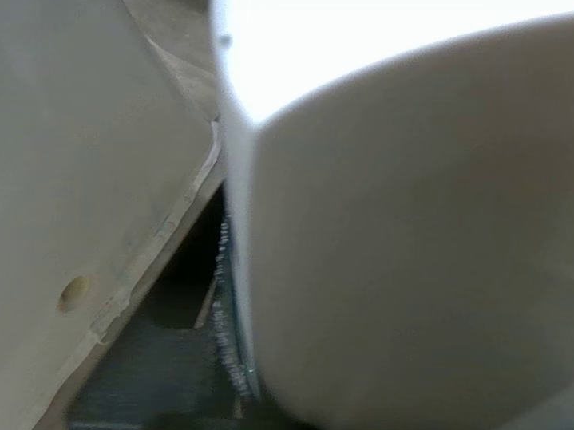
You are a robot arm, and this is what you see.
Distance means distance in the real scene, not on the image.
Determine the distance from the spot at (57, 199) to the spot at (5, 254).
3.1 cm
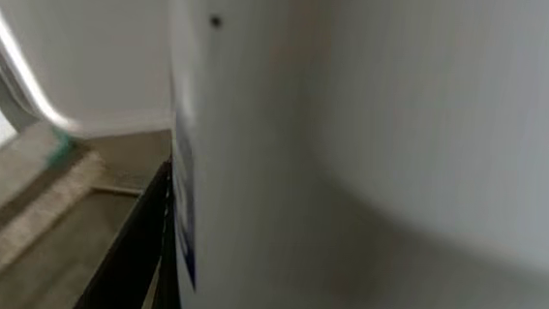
Determine the distance from the spot at (37, 30) to the spot at (136, 0).
6.4 cm
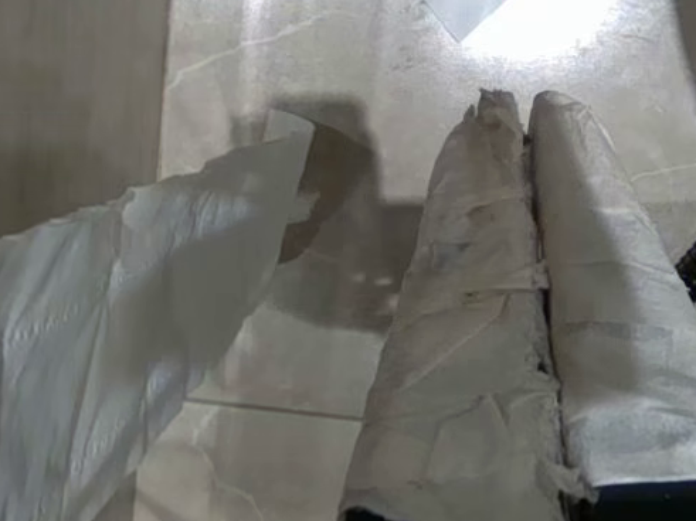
Determine the distance from the spot at (608, 54) to the spot at (339, 443).
29.7 cm
